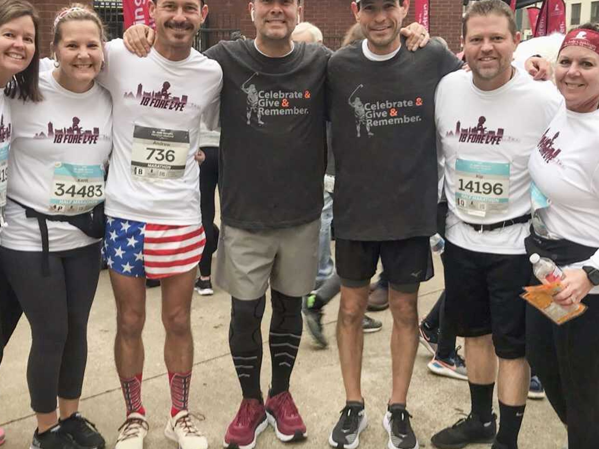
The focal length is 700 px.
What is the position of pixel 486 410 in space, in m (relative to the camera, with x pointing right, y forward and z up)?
(0.87, 3.21, -0.86)

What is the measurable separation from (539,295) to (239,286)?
1.37m

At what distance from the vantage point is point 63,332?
2877mm

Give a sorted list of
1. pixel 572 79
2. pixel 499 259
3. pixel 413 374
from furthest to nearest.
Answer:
pixel 413 374
pixel 499 259
pixel 572 79

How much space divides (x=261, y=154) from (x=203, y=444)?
4.30 feet

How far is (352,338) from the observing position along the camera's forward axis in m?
3.30

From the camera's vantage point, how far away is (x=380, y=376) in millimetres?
3945

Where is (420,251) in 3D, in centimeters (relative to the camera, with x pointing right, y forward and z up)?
(55, 314, -12)

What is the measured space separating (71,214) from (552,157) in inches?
73.7

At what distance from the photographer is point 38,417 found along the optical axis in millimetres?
3020

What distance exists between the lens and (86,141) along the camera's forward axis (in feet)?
9.34

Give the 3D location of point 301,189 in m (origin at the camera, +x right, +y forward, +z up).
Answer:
(0.01, 3.11, 0.16)

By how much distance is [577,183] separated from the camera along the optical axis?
241cm

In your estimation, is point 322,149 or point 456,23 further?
point 456,23

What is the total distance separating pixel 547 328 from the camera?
8.58 feet

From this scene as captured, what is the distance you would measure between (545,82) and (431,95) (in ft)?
1.56

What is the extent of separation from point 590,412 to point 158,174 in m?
1.93

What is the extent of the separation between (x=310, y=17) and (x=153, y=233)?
14.4 metres

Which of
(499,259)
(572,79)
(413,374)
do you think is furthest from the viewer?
(413,374)

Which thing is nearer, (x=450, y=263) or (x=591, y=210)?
(x=591, y=210)

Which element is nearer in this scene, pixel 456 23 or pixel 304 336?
pixel 304 336

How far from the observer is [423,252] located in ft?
10.3

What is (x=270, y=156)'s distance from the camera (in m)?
3.05
